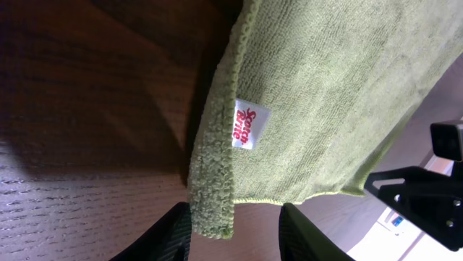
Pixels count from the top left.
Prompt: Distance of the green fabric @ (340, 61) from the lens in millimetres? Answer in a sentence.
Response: The estimated depth of the green fabric @ (340, 61) from the camera is 143 millimeters.

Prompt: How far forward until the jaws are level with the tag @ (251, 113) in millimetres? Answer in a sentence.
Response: Looking down the gripper's axis, the fingertips are behind the tag @ (251, 113) by 35 millimeters.

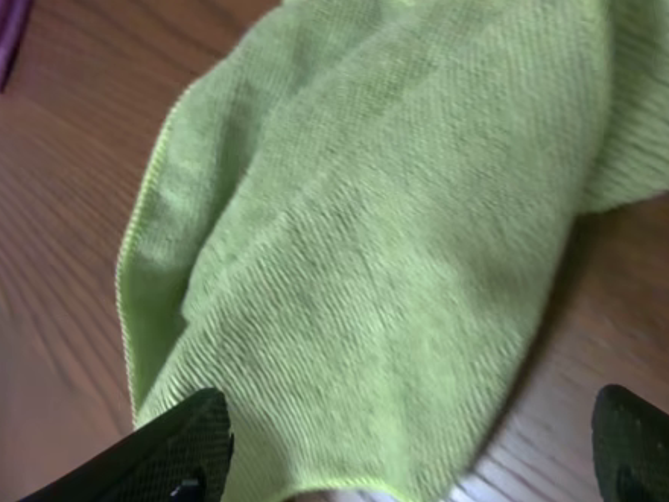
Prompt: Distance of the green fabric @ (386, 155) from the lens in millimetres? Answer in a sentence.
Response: The estimated depth of the green fabric @ (386, 155) from the camera is 127 millimeters.

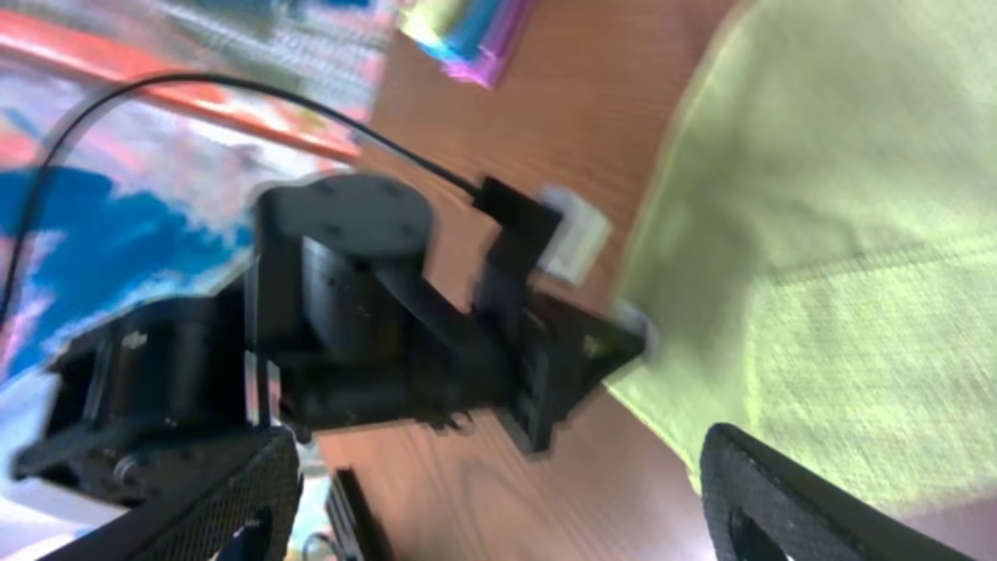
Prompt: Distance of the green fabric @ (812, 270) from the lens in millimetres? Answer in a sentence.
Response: The estimated depth of the green fabric @ (812, 270) from the camera is 243 millimeters.

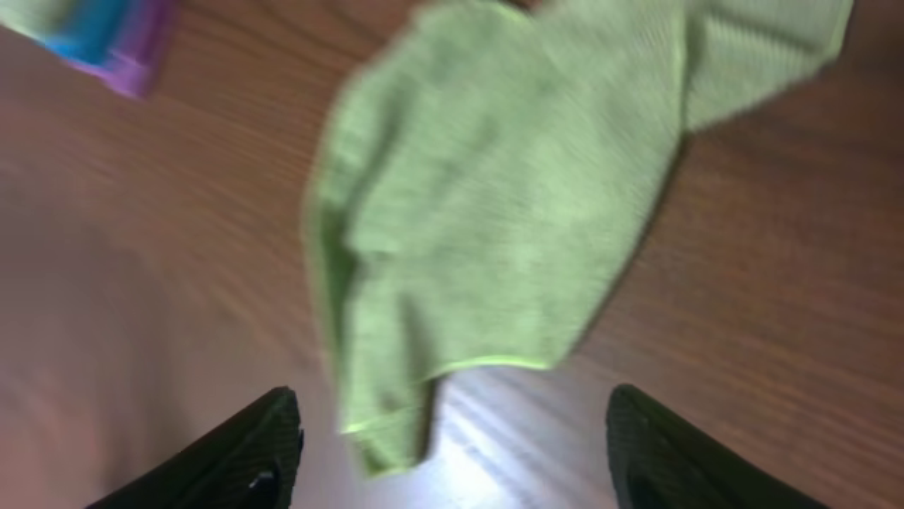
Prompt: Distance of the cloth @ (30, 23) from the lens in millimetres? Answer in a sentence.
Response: The estimated depth of the cloth @ (30, 23) from the camera is 325 millimeters.

